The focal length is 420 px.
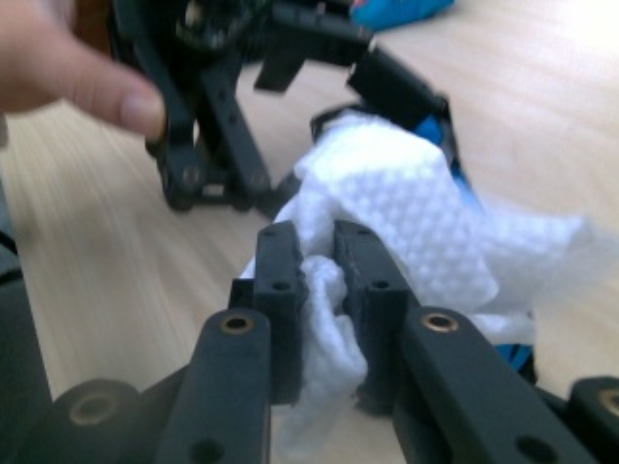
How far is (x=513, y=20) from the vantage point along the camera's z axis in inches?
12.10

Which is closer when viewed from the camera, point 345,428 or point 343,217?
point 343,217

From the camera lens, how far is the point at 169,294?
19.8 centimetres

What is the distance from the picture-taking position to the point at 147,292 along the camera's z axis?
20.2cm

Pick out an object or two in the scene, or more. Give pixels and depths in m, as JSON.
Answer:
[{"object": "wipe", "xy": [411, 215], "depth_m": 0.086}]

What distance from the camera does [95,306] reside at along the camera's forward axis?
0.202 m

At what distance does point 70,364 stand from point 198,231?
88mm

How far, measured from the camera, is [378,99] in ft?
0.664

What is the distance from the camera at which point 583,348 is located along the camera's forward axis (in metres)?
0.153

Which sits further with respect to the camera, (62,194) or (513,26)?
(513,26)

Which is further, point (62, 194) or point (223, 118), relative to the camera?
point (62, 194)

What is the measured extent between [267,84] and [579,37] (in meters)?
0.209

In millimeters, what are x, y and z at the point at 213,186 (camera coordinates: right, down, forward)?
(-33, -16, 142)

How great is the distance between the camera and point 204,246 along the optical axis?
215 mm

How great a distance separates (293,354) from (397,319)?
0.018 meters

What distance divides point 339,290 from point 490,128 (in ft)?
0.645

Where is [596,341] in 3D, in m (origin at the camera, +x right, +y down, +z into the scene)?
(0.100, 0.038, 0.154)

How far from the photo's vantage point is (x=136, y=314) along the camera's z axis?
194 mm
